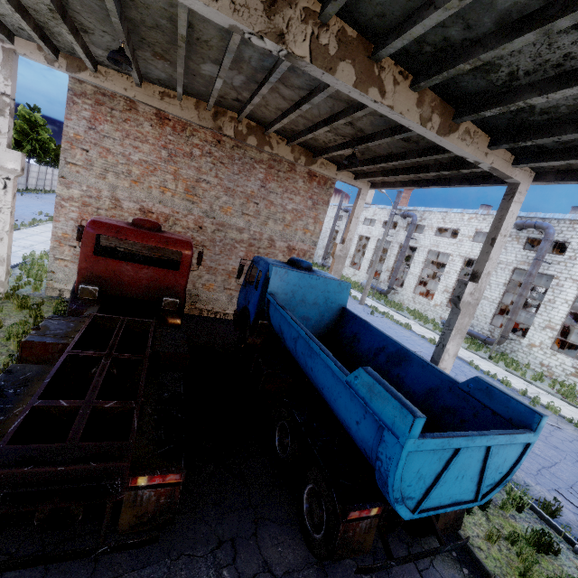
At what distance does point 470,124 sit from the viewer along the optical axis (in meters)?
6.30

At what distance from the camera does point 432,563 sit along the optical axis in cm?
513

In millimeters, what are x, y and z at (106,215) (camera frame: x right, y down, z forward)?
(-6951, -2798, 10984)

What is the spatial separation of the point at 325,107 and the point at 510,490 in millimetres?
11210

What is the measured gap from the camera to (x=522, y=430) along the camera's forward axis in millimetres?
4363

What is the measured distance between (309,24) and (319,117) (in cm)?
442

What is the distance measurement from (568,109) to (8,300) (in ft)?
51.4

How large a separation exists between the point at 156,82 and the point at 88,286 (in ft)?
23.5

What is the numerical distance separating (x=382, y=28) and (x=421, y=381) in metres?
6.65

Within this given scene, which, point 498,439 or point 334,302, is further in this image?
point 334,302

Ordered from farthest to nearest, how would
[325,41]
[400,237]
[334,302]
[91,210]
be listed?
[400,237] → [91,210] → [334,302] → [325,41]

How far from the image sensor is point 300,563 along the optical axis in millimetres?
4543

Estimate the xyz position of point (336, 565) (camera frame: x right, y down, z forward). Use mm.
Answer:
(763, 4456, 4652)

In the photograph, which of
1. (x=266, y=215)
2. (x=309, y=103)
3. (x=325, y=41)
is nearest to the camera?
(x=325, y=41)

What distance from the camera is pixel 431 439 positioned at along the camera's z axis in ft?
11.5

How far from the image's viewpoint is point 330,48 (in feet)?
16.0

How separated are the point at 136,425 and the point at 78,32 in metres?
9.52

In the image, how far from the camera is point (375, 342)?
25.6 ft

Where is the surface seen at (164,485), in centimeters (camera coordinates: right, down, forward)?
(-165, 262, 385)

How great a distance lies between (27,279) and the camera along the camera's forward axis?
11.3 metres

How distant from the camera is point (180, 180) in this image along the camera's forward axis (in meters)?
11.5

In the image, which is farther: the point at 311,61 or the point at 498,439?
the point at 311,61

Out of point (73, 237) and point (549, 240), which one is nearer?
point (73, 237)
